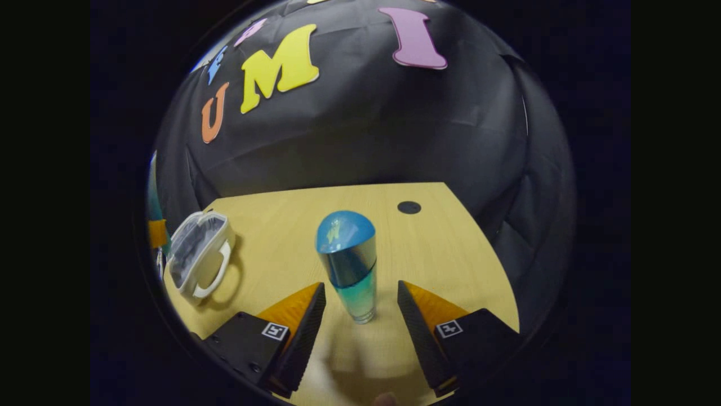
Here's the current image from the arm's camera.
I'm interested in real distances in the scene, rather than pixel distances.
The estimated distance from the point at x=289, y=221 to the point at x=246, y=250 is 13.2 centimeters.
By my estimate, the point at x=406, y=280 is 22.5 centimeters from the camera.
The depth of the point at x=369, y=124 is 44.2 centimeters.
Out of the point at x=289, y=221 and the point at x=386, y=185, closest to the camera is the point at x=289, y=221.
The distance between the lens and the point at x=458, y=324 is 6.0 centimeters.
